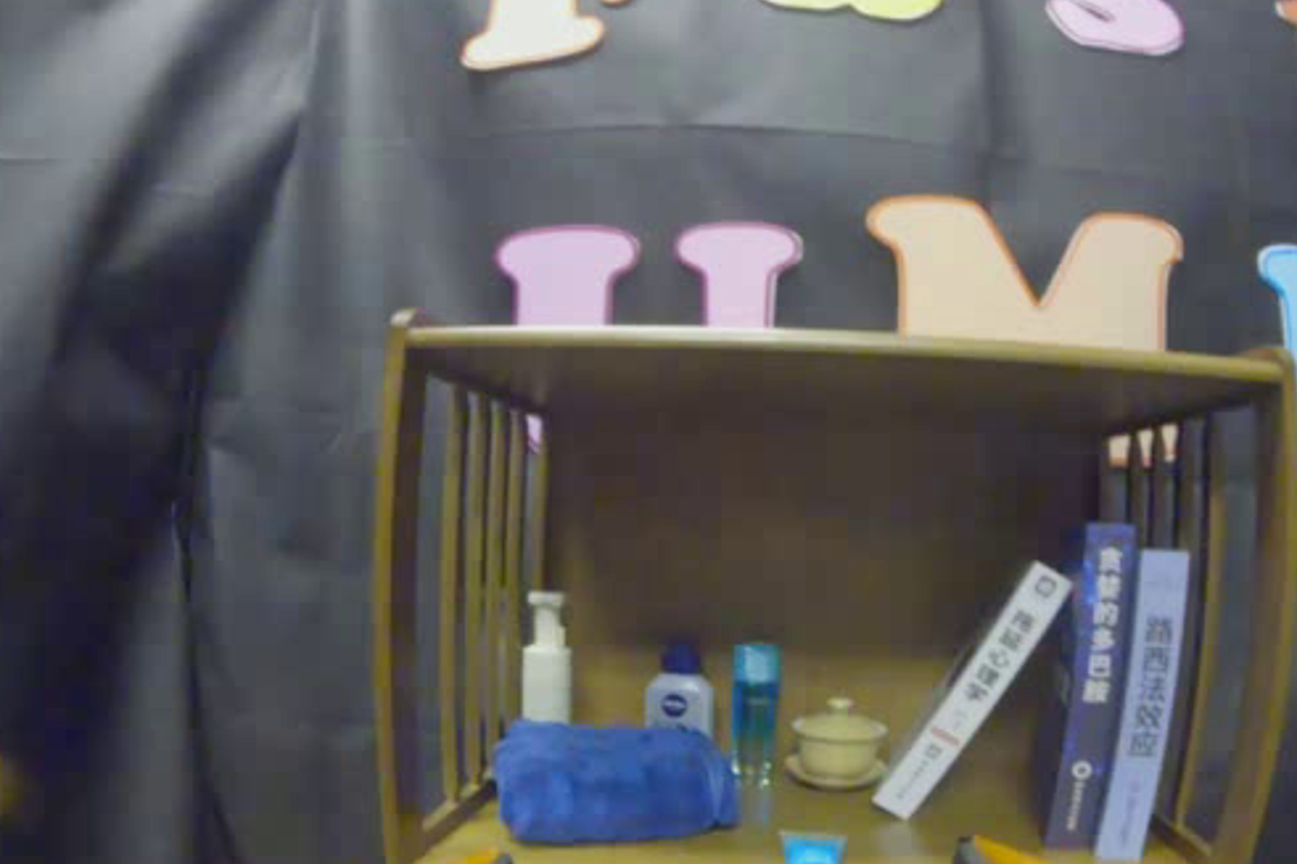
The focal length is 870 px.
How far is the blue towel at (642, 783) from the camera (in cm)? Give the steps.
Real size ≈ 16.5 cm
Edge pixels: (497, 783), (733, 783)
Size in the image = 733 - 497 = 236 px
Depth = focal length · real size / size in the image = 870 · 16.5 / 236 = 60.8 cm
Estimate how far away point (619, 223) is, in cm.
78.6
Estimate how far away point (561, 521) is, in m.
0.804
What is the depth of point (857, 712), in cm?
79.6
